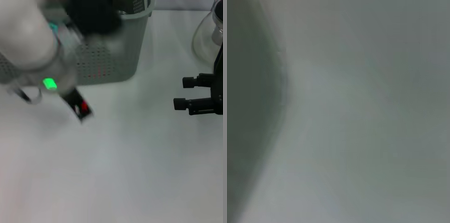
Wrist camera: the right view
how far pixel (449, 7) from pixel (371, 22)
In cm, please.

I get 4.3 cm.

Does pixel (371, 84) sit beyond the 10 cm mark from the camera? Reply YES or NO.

YES

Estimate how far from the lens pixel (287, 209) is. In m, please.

Looks like 0.255 m.

